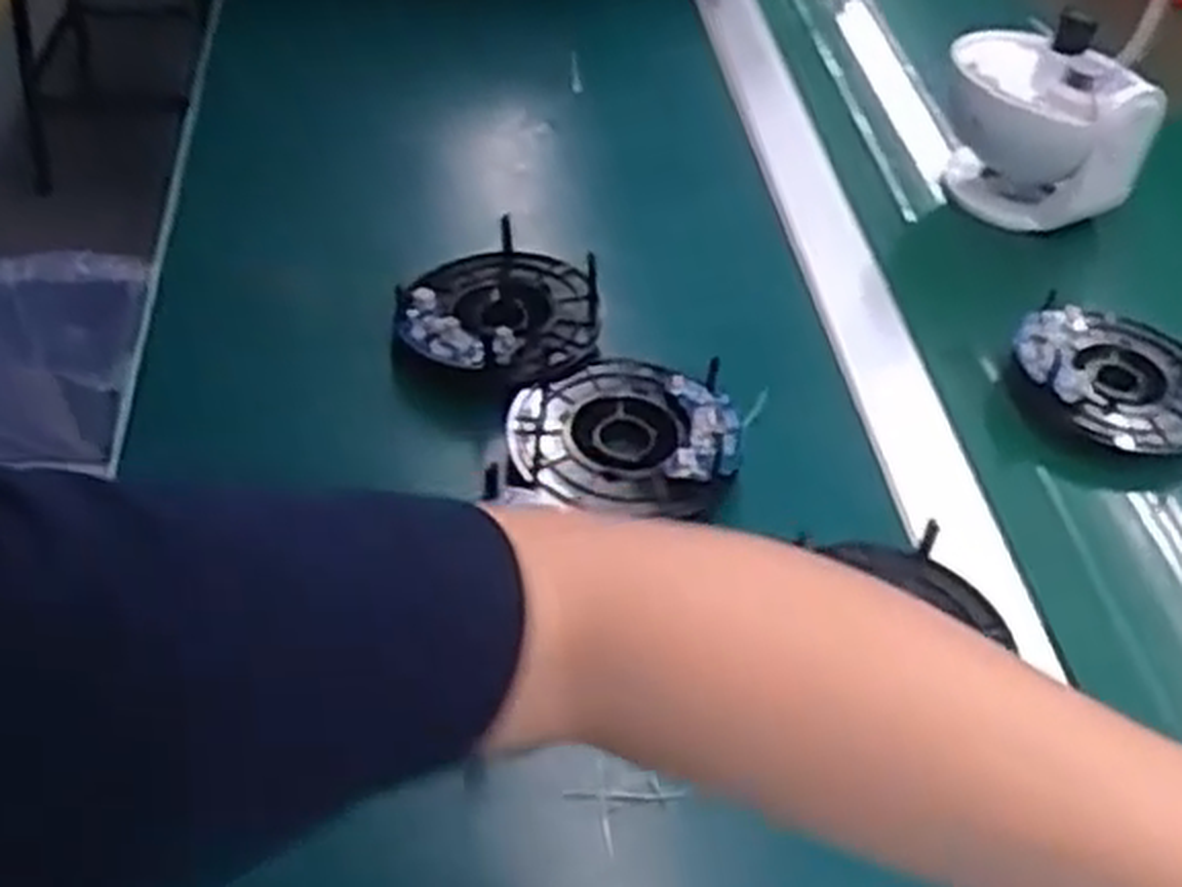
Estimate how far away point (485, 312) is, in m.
0.597
